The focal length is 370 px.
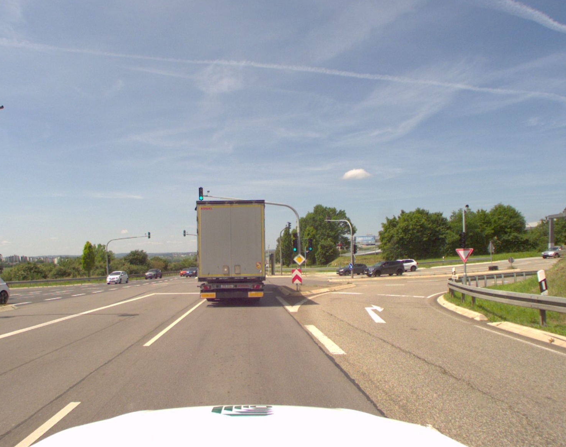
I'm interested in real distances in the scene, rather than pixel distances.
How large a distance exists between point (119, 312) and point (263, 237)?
571 cm

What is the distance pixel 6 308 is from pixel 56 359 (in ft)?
30.4

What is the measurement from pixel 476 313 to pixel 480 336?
3410mm

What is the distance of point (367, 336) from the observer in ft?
26.4

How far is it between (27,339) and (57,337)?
578 mm

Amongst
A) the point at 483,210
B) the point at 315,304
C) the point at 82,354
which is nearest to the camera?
the point at 82,354

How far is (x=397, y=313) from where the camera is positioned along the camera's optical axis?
1194cm

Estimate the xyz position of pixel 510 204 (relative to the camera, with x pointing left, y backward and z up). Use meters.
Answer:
(-40.75, -74.41, 2.86)

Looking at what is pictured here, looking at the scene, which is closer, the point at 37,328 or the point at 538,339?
the point at 538,339

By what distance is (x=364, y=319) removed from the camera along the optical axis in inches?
413

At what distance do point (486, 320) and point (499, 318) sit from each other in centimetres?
51

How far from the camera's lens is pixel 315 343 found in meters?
7.13

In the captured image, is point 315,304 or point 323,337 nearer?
point 323,337

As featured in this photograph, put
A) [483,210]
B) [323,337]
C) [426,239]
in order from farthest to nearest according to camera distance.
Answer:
1. [483,210]
2. [426,239]
3. [323,337]

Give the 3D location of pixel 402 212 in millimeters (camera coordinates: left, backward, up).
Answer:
(-22278, -75692, 1768)

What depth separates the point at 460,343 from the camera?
733 centimetres

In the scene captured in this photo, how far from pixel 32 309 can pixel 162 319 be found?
248 inches

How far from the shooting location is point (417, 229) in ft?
227

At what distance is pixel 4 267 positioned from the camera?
2083 centimetres

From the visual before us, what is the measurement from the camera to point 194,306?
1361 centimetres

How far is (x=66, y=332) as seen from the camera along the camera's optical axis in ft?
26.3

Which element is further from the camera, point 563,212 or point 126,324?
point 563,212

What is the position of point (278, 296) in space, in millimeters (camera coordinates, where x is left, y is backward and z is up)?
(338, -18608, -3649)
